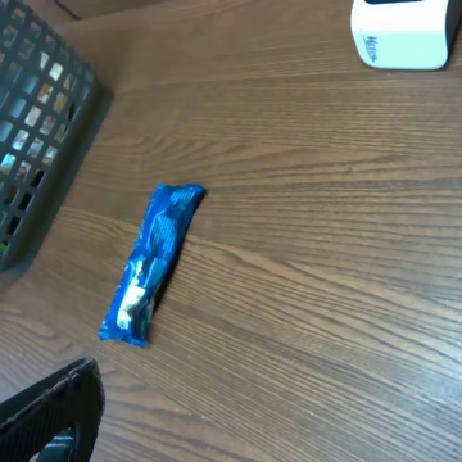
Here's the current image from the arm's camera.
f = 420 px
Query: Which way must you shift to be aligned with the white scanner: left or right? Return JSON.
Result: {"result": "right"}
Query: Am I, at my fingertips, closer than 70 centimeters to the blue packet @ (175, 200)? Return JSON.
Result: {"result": true}
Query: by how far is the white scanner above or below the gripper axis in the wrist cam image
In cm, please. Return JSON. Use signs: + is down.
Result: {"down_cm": -7.9}
